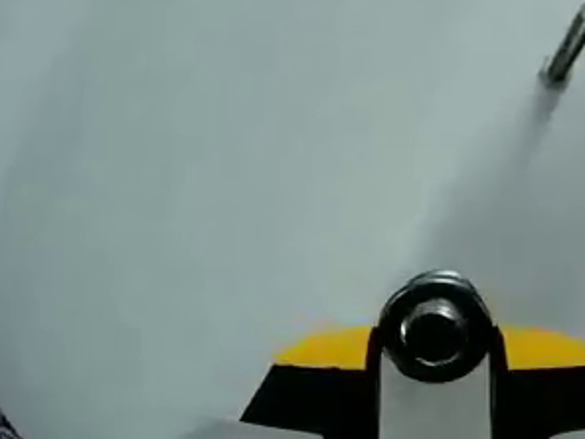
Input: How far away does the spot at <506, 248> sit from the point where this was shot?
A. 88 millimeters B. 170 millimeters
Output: B.
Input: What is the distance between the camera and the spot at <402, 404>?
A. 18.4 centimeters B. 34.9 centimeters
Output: A.
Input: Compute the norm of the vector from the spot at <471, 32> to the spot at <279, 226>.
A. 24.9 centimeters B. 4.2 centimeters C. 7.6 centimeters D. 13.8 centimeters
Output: D.
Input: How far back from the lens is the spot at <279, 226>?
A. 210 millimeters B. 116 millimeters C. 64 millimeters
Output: A.
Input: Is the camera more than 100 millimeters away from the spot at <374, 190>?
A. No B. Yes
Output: B.
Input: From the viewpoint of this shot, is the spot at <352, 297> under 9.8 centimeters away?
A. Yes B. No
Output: B.
